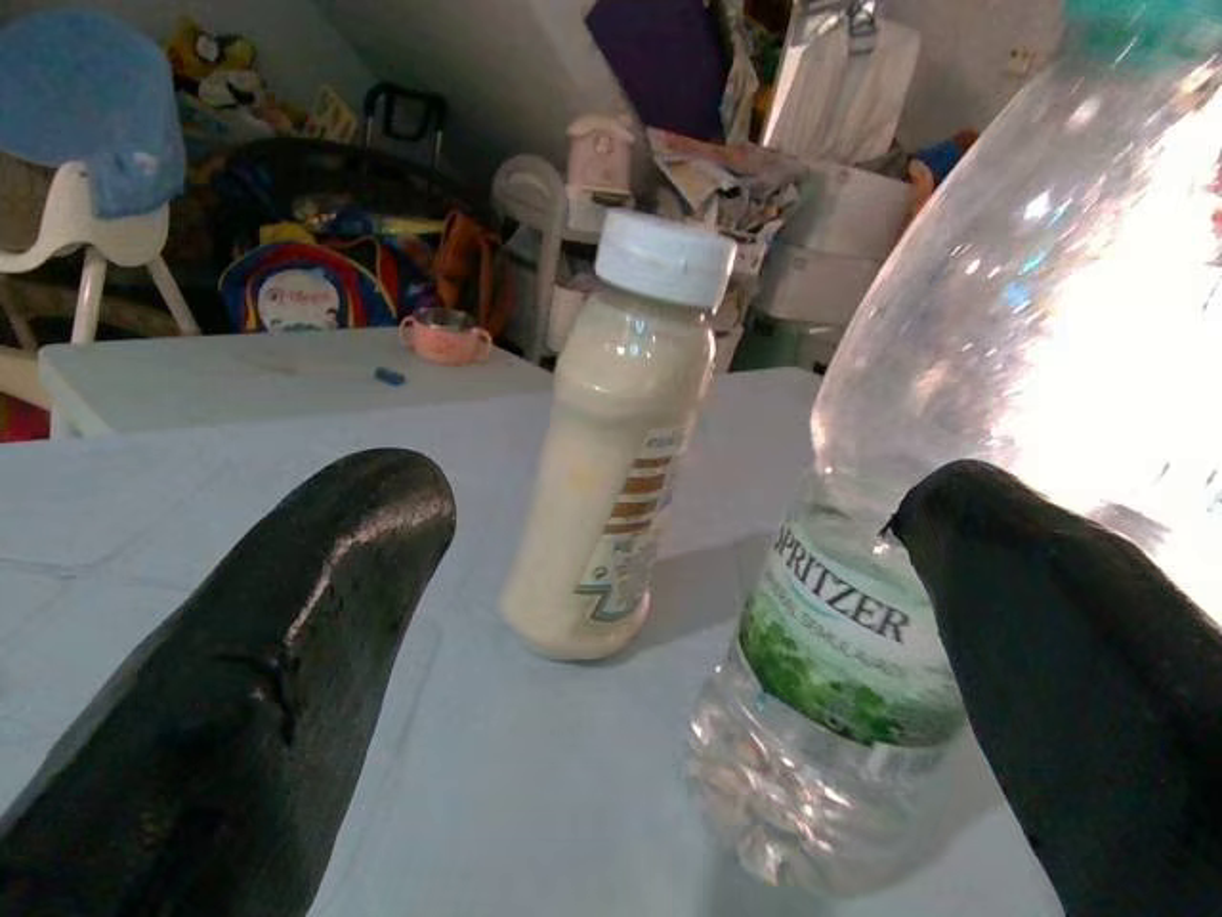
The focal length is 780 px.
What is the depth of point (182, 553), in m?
0.246
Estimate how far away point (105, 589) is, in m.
0.222
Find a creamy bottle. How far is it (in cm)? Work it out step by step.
Position in the image: (623, 461)
Endpoints: (555, 657), (675, 223)
Span in the image = sqrt((675 - 555)^2 + (657 - 223)^2) = 450 px
Real span ≈ 13.5 cm
Distance from the camera = focal length * real span / span in the image = 780 * 13.5 / 450 = 23.4 cm
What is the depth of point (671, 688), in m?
0.249
